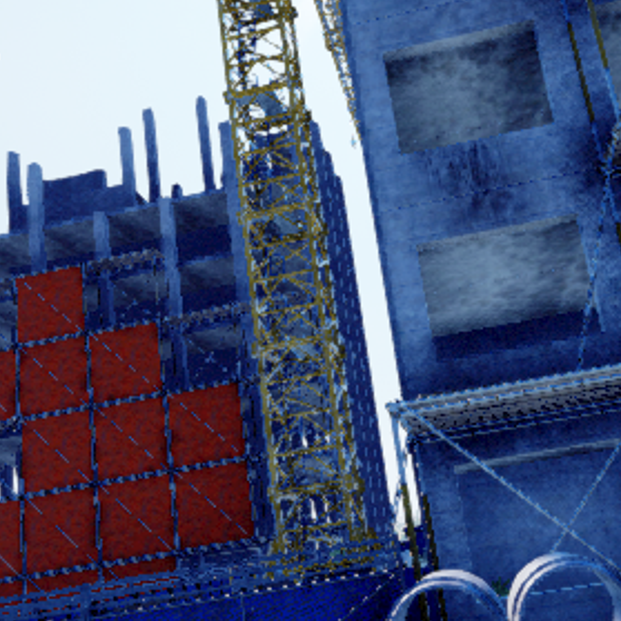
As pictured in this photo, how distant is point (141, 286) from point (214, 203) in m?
6.52

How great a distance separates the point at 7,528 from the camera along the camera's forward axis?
37128 mm

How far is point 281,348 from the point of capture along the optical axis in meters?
24.8

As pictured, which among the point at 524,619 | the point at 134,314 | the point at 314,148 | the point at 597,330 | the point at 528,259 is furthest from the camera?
the point at 314,148

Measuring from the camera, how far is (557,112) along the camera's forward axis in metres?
12.9

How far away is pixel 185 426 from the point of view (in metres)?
36.5

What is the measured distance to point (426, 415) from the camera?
9.85 metres

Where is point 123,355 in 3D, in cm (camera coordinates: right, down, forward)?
(-954, 251, 3847)

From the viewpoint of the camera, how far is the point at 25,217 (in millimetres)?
50090

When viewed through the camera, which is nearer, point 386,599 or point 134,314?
point 386,599

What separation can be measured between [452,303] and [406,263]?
17.5 ft

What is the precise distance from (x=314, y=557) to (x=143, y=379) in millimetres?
15232

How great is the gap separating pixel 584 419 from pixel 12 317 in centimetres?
4169

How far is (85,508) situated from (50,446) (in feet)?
12.8

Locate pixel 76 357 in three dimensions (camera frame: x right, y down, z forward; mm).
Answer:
(-12069, 2668, 39108)

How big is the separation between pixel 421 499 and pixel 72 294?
32332 millimetres

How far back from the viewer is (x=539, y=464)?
18.6 meters

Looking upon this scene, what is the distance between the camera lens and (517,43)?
1493cm

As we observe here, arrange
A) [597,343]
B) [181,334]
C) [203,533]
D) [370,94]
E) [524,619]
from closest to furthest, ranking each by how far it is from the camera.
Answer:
[524,619]
[597,343]
[370,94]
[203,533]
[181,334]

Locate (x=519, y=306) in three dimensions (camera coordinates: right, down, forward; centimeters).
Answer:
(562, -7, 1853)

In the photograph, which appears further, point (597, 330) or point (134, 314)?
point (134, 314)

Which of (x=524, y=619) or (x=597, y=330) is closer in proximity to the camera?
(x=524, y=619)

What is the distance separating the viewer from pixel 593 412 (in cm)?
1095
